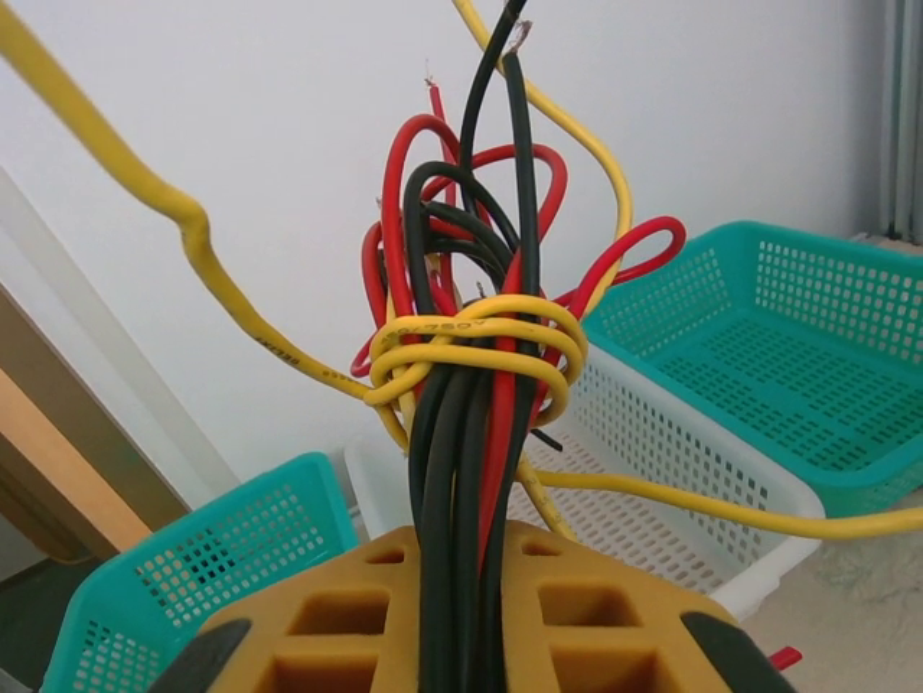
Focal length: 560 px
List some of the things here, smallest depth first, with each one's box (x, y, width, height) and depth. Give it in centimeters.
1. white plastic basket: [346, 348, 477, 271]; 53.5 cm
2. teal plastic basket: [42, 453, 316, 240]; 54.0 cm
3. teal plastic basket: [584, 222, 339, 295]; 59.2 cm

